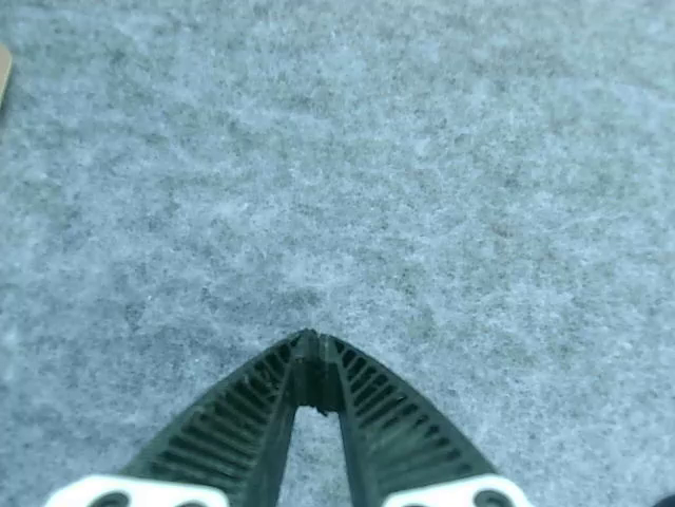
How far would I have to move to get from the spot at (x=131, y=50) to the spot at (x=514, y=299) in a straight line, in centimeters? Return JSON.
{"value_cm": 15}
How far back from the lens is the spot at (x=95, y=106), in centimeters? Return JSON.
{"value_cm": 15}
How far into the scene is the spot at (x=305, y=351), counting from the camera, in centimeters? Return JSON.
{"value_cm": 11}
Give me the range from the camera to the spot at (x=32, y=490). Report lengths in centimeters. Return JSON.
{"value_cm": 13}
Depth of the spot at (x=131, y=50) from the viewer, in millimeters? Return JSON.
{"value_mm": 158}
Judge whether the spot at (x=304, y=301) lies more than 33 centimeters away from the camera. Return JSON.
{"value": false}
